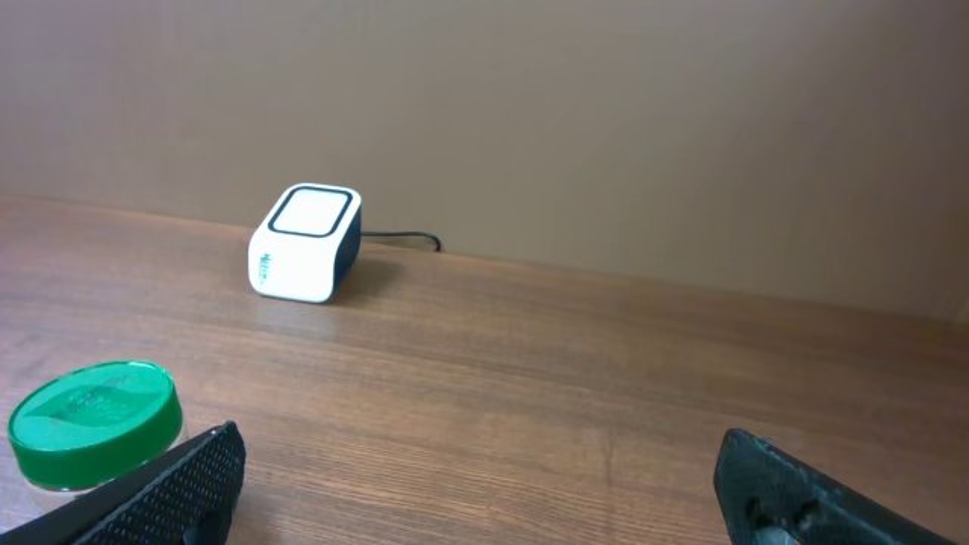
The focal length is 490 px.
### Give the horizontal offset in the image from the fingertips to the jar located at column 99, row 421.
Left 176 mm.

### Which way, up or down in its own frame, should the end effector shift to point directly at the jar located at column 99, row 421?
Down.

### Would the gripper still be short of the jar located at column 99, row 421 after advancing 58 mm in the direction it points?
Yep.

